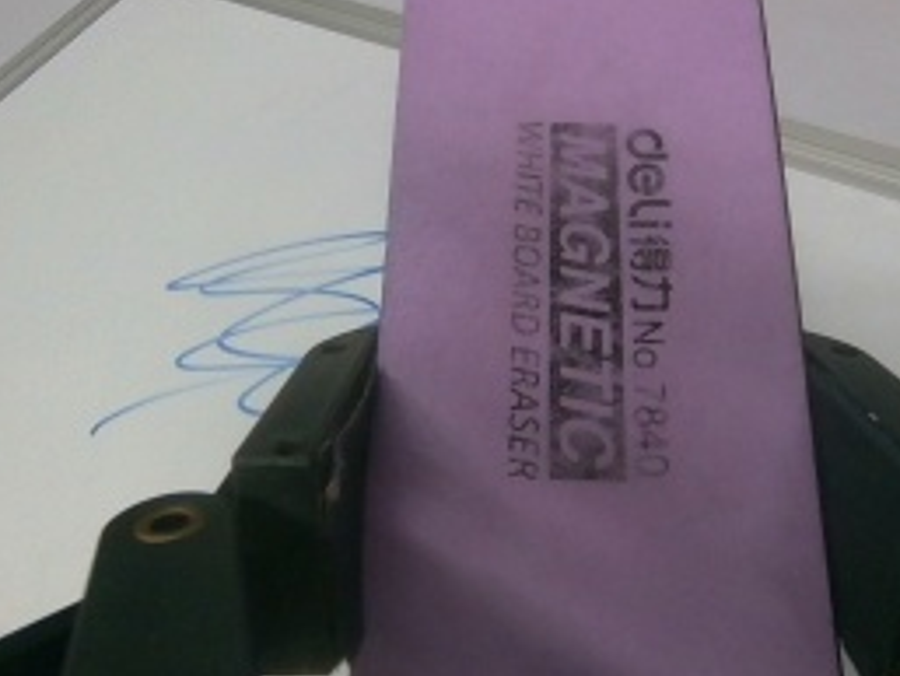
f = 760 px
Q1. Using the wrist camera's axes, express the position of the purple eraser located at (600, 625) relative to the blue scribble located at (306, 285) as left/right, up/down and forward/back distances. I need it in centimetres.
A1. right by 7.1 centimeters, down by 4.8 centimeters, back by 16.2 centimeters

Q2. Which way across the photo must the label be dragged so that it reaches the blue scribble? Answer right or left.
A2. left

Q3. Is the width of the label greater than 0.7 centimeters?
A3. yes

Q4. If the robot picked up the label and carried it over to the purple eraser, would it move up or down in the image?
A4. down

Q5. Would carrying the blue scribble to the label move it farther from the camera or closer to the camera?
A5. closer

